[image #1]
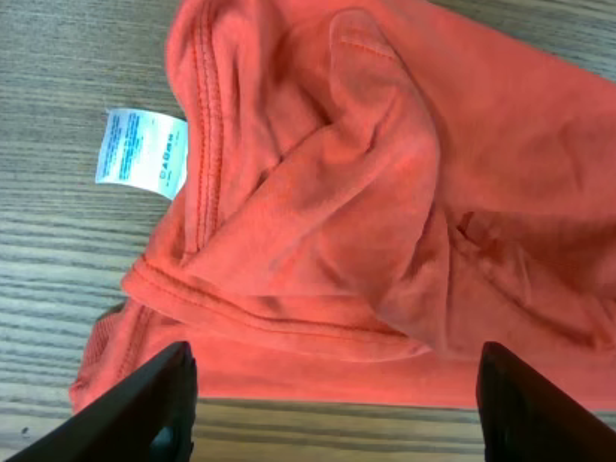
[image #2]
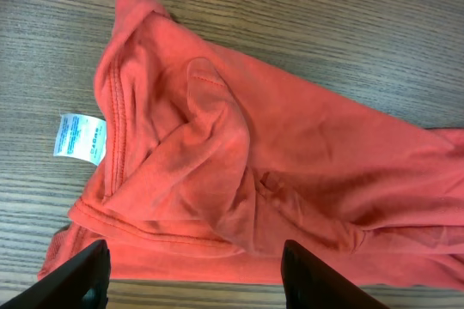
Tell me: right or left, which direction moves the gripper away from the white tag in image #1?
right
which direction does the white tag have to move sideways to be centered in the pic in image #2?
right
